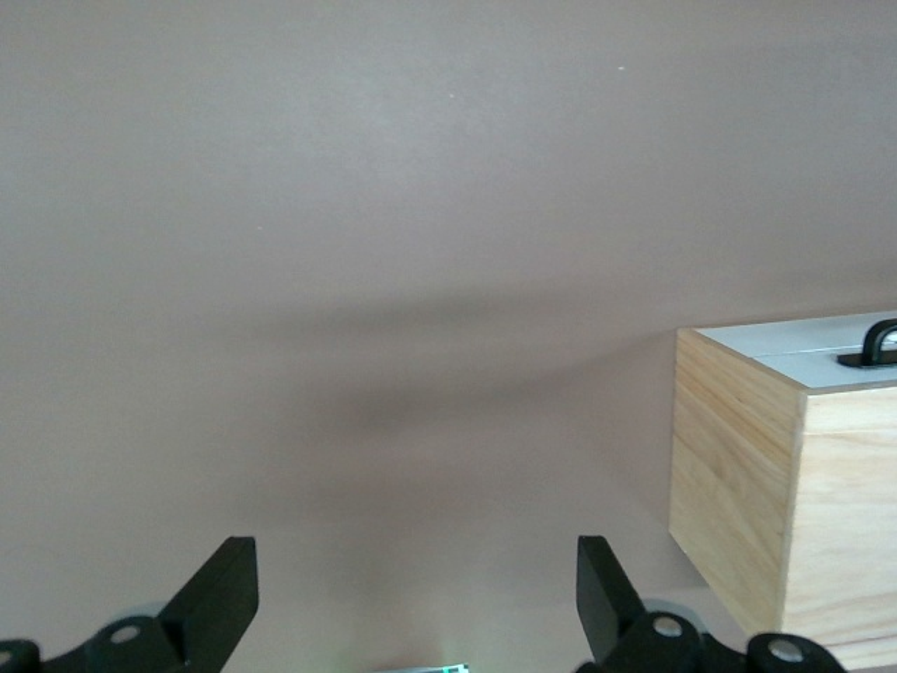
How far forward along the gripper's pointing direction does the handle at pixel (873, 356) sit relative to the gripper's fingertips?
A: 50.1 cm
B: 27.5 cm
B
The handle at pixel (873, 356): does the gripper go up or down in its camera picture to point straight at it?
A: up
B: down
A
Which way to the handle at pixel (873, 356) from the tool tip, left or right?
A: left
B: right
B
